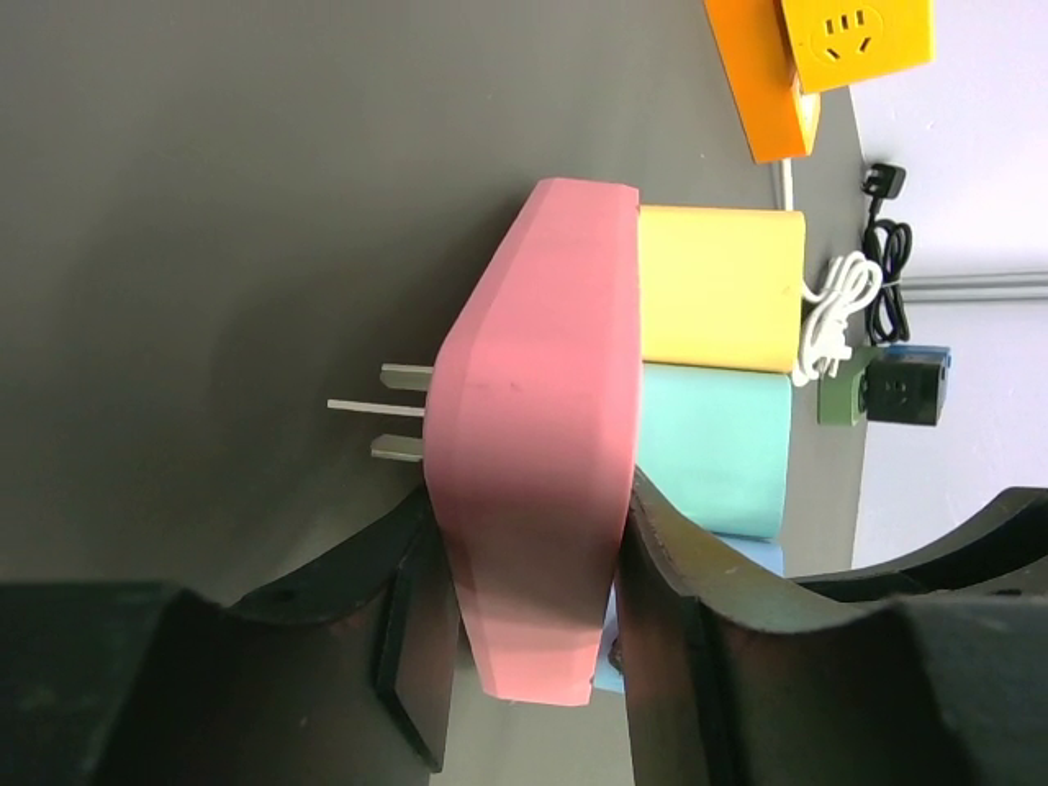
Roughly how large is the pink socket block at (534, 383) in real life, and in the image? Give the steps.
Actual span: about 13.5 cm
Endpoints: (506, 698), (553, 179)
Span in pixels = sqrt((553 - 506)^2 + (698 - 179)^2) = 521 px
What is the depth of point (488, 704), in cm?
20.2
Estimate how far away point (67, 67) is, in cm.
10.2
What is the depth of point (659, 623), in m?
0.088
